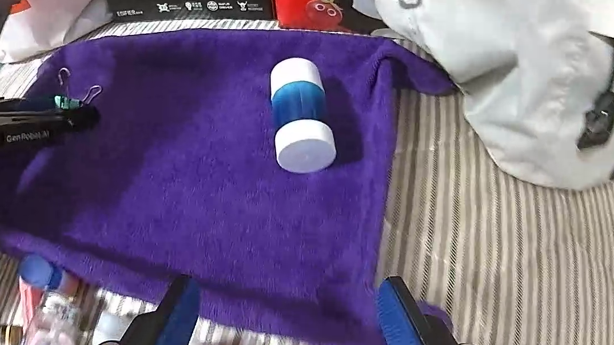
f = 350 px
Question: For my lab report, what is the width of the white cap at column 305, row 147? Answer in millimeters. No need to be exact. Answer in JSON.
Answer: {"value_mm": 34}

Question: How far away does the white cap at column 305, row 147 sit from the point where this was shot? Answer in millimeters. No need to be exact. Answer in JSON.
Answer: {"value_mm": 202}

